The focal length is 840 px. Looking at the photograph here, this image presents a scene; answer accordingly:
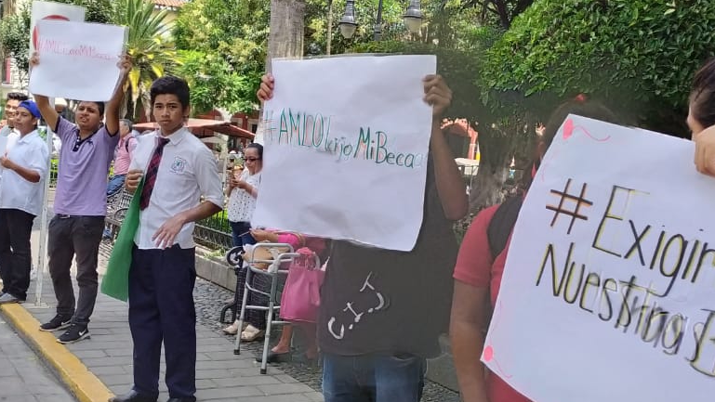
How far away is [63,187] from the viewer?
6.37 meters

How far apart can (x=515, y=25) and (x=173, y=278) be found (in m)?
2.59

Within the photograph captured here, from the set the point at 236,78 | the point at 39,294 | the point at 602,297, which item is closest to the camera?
the point at 602,297

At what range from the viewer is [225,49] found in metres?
28.8

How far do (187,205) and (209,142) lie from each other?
905 inches

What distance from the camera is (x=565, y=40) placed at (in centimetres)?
478

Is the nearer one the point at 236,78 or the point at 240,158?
the point at 240,158

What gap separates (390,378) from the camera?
111 inches

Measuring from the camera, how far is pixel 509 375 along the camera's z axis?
2.21 m

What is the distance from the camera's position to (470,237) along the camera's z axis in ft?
7.73

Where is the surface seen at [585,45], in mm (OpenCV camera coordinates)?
(1227, -843, 4647)

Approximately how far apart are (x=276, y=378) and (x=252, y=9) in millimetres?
23871

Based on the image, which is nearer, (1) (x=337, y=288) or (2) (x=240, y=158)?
(1) (x=337, y=288)

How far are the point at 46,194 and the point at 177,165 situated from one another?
3.32 m

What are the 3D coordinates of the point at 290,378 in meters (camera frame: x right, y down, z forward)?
(-0.48, 1.26, 5.96)

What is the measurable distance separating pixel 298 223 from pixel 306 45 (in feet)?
77.0

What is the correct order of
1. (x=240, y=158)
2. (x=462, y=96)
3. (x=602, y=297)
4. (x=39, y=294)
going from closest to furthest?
1. (x=602, y=297)
2. (x=462, y=96)
3. (x=39, y=294)
4. (x=240, y=158)

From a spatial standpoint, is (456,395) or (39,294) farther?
(39,294)

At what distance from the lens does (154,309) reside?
4922 mm

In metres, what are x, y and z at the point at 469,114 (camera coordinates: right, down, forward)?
(0.48, -0.38, 3.70)

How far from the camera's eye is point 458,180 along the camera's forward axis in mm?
2754

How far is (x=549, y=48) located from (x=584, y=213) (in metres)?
2.93

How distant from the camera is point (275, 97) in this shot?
3338 mm
